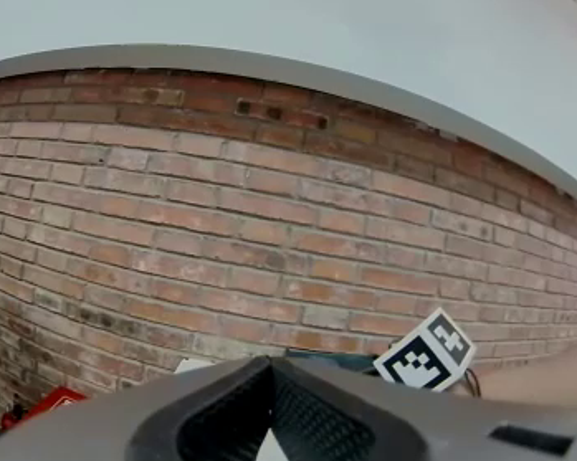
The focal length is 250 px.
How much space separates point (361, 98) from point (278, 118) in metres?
0.202

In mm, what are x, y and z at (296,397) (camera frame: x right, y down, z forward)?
(4, 64, 84)

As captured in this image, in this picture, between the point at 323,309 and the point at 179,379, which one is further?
the point at 323,309

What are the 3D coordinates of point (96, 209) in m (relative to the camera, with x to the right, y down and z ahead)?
(-0.477, -0.056, 0.521)

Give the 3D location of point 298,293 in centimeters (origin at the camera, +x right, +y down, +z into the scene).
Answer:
(2.4, 14.8, 57.5)

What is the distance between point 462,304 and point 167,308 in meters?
0.792

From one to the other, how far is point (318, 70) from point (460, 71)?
362mm

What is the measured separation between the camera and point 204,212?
1.818ft

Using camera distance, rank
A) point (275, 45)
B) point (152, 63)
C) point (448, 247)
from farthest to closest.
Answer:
point (448, 247) > point (152, 63) > point (275, 45)

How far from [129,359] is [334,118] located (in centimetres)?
80.8

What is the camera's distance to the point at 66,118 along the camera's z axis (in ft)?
1.676

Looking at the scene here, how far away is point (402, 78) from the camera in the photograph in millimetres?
466

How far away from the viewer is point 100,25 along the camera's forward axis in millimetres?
390

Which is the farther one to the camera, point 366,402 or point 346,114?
point 346,114

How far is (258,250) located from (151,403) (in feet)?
1.665

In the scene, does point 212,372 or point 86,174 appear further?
point 86,174

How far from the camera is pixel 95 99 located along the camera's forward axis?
522 mm

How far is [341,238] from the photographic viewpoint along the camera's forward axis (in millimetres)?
590

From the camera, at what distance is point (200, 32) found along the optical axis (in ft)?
1.372

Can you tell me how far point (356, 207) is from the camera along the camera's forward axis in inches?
23.46

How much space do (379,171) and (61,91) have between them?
92.5 centimetres

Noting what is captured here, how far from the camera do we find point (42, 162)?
0.500 m

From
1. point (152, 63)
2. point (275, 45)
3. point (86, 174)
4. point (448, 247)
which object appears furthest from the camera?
point (448, 247)
